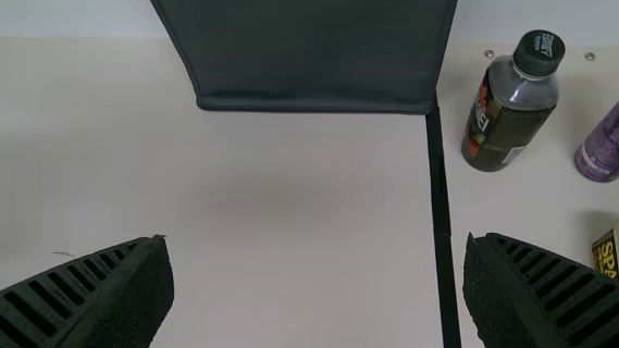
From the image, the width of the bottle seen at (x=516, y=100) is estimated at 7.0 centimetres.
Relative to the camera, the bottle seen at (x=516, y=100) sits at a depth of 39.8 centimetres.
